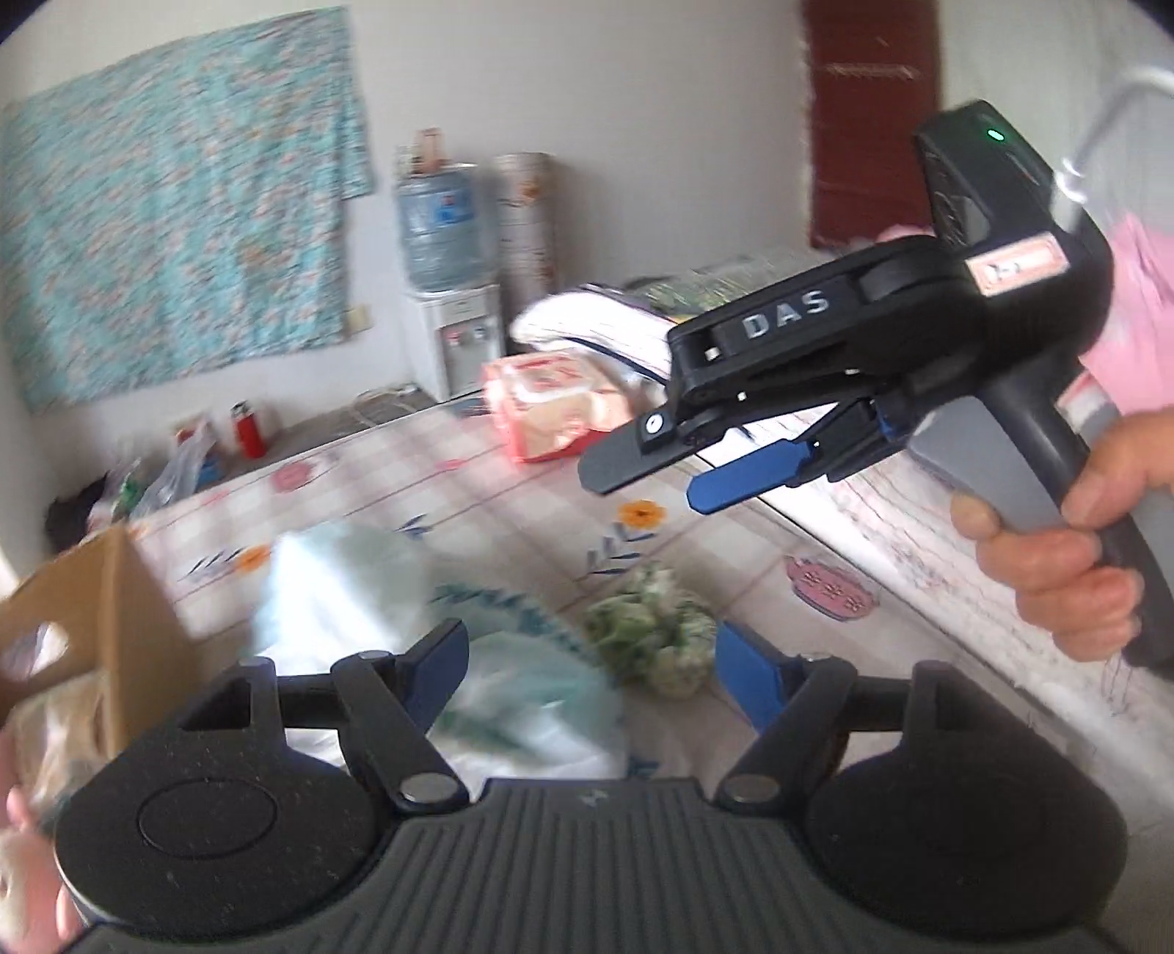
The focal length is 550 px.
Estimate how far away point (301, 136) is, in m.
1.235
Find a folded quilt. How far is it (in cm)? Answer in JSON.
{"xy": [610, 323], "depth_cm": 57.5}
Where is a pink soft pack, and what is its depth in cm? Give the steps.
Pixel: (558, 404)
Edge pixels: (493, 423), (610, 378)
Size in pixels = sqrt((610 - 493)^2 + (423 - 378)^2) = 125 px
Real size: about 11.6 cm
Depth = focal length * real size / size in pixels = 550 * 11.6 / 125 = 51.0 cm
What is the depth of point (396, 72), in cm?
127.0
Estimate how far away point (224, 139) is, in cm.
109.4
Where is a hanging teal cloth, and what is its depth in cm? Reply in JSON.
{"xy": [184, 206], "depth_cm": 112.4}
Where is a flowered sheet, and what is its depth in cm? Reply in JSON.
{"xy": [529, 514], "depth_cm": 43.9}
